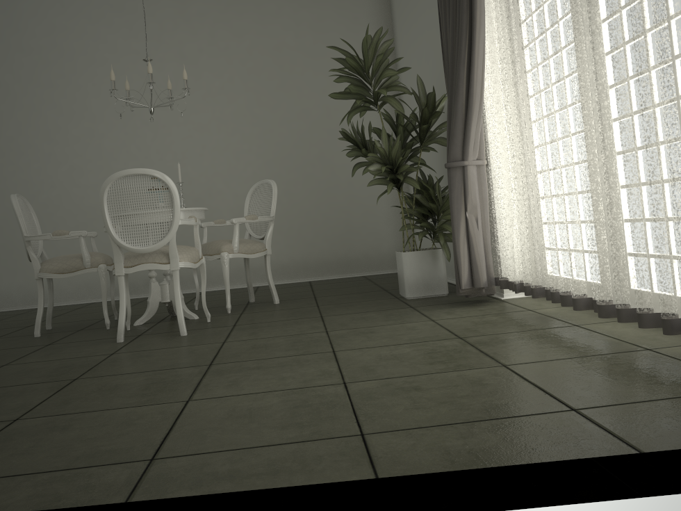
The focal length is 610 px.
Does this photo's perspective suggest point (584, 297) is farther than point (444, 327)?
No

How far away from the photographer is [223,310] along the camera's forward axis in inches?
199

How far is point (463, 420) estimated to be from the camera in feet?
5.99

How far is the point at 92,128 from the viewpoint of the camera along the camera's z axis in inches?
270

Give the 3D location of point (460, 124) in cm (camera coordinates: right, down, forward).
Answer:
(76, -83, 383)

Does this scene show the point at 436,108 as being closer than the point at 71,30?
Yes

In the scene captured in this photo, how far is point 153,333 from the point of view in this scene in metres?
4.12

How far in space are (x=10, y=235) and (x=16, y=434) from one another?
549 cm

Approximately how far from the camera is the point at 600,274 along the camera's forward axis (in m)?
2.65

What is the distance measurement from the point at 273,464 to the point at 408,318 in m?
2.23

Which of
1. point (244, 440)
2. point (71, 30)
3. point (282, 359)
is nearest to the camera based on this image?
point (244, 440)

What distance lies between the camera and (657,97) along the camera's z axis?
2.17 meters

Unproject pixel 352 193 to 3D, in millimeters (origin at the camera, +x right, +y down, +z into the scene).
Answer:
(142, -722, 7130)

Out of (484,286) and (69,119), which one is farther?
(69,119)

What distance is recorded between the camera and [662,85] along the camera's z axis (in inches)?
80.9

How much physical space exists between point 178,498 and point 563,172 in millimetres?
2148

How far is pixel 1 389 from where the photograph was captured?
281 cm

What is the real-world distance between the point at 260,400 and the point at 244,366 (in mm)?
616

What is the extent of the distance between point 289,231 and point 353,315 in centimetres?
316

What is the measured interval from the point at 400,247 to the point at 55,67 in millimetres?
4472

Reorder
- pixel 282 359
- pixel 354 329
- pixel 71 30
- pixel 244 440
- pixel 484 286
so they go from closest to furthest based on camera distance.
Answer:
pixel 244 440, pixel 282 359, pixel 354 329, pixel 484 286, pixel 71 30

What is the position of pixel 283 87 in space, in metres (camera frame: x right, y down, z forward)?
(-0.67, -1.96, 7.02)

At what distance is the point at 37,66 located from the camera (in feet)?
22.3
